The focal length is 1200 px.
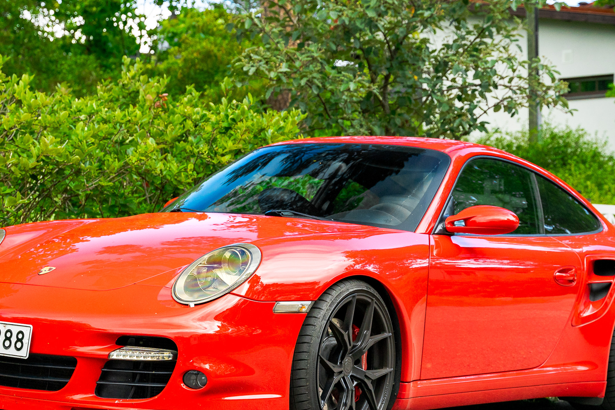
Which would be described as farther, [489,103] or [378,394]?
[489,103]

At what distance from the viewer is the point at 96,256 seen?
5143 mm

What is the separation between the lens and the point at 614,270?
6864 mm

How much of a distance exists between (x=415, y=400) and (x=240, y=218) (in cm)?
117

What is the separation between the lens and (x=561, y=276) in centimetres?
644

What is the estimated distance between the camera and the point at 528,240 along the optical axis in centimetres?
640

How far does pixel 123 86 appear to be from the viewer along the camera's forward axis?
818cm

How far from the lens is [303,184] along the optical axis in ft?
20.1

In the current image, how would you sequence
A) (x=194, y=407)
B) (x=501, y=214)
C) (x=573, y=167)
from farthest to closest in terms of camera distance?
(x=573, y=167)
(x=501, y=214)
(x=194, y=407)

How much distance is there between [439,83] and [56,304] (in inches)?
244

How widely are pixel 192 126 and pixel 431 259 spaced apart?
8.82 ft

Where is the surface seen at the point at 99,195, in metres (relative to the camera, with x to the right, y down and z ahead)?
(-1.27, -0.06, 7.27)

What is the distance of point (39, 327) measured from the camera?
15.4ft

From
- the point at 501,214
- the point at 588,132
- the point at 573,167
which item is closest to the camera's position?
the point at 501,214

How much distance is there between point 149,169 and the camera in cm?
731

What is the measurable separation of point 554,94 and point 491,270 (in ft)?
18.6

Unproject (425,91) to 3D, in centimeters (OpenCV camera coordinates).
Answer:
(100, -97, 1038)

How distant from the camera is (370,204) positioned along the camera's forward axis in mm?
5917

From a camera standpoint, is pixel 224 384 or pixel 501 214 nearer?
pixel 224 384

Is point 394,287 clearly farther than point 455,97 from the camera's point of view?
No

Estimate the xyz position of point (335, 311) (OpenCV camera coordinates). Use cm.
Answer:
(12, 45, 501)

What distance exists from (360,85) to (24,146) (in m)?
4.02

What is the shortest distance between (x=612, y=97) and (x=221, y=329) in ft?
84.9
